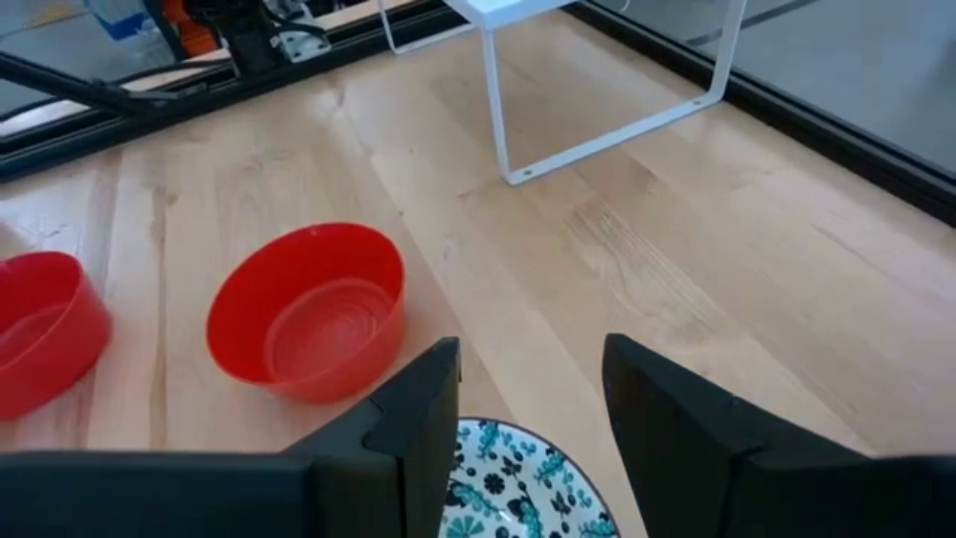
Query: How wide is the red bowl at (306,319), so I know how far to open the claw (cm)? Answer in a sentence.
Result: A grasp on the red bowl at (306,319) requires a jaw opening of about 11.4 cm.
Query: Depth to the red bowl at (306,319), please. [cm] Answer in a sentence.
Result: The distance from the camera to the red bowl at (306,319) is 32.3 cm.
Query: What is the distance between the red bowl at (306,319) and the speckled bowl at (523,495), measured point to point (cm)? Answer in a sentence.
Result: In the real scene, the red bowl at (306,319) and the speckled bowl at (523,495) are separated by 19.0 cm, point to point.
